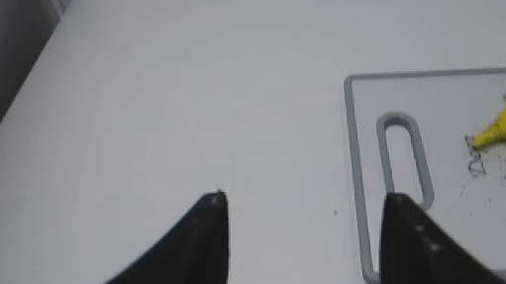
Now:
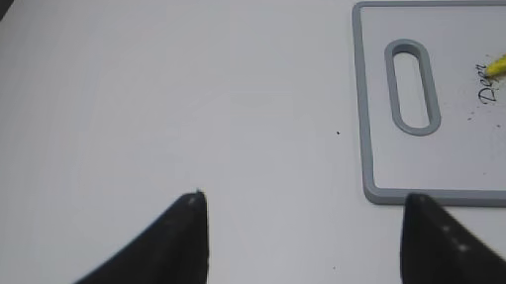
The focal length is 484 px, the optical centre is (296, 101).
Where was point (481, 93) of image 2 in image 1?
[471, 165]
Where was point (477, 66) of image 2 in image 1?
[466, 137]
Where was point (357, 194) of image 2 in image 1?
[355, 275]
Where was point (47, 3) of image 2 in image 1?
[52, 87]
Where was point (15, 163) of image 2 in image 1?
[21, 254]
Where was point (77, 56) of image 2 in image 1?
[81, 140]
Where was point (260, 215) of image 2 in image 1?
out of view
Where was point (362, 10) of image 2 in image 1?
[354, 83]
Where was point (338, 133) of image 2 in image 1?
[334, 211]
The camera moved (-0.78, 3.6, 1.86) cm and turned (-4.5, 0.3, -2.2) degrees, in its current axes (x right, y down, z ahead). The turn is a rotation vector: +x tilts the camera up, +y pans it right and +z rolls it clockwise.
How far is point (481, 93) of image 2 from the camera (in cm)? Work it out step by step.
Same point in image 1: (471, 165)
Lens distortion: small
Without the rotation = (471, 165) rotated by (4.5, -0.3, 2.2) degrees = (465, 133)
Parallax in y = 133 − 93 = 40 px
Pixels from centre = 133 − 101 = 32 px
Depth = (focal length × move down − pixels from centre × move ahead) ÷ parallax = (484 × 3.6 − 32 × 1.86) ÷ 40 = (1742.4 − 59.52) ÷ 40 = 1682.88 ÷ 40 = 42.1 cm
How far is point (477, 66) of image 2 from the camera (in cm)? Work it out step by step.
Same point in image 1: (466, 137)
Lens distortion: small
Without the rotation = (466, 137) rotated by (4.5, -0.3, 2.2) degrees = (462, 105)
Parallax in y = 105 − 66 = 39 px
Pixels from centre = 105 − 101 = 4 px
Depth = (focal length × move down − pixels from centre × move ahead) ÷ parallax = (484 × 3.6 − 4 × 1.86) ÷ 39 = (1742.4 − 7.44) ÷ 39 = 1734.96 ÷ 39 = 44.5 cm
